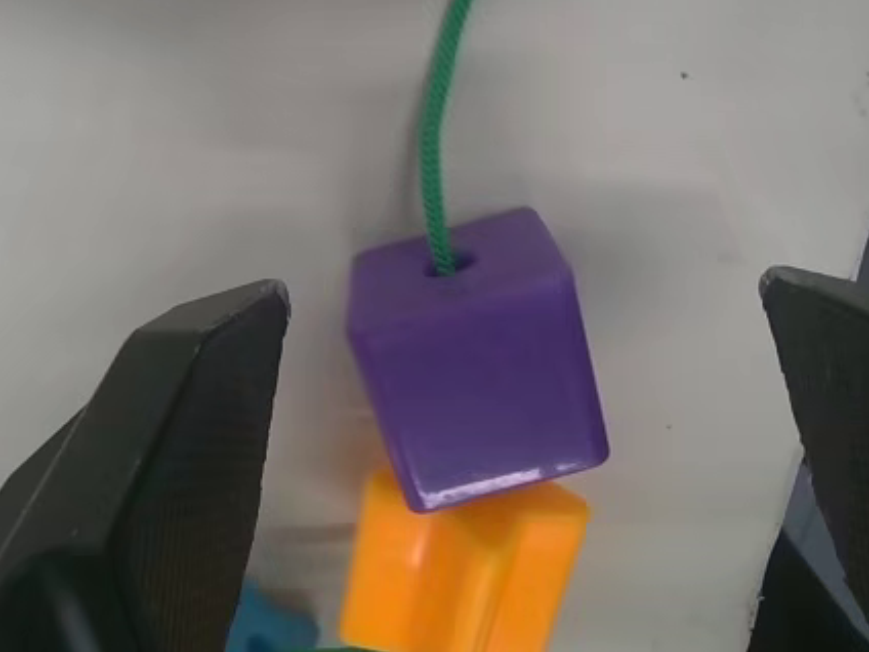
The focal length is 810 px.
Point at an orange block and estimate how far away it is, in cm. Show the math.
Location: (460, 577)
Endpoints: (348, 567), (559, 609)
Span in pixels = √((559 − 348)² + (609 − 567)²) = 215 px
Actual span ≈ 3.3 cm
Distance = focal length × actual span / span in pixels = 810 × 3.3 / 215 = 12.4 cm
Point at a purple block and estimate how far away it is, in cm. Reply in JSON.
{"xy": [472, 361], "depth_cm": 10.2}
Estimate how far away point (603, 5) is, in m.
0.117
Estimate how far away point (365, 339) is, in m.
0.102
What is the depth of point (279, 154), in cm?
12.2
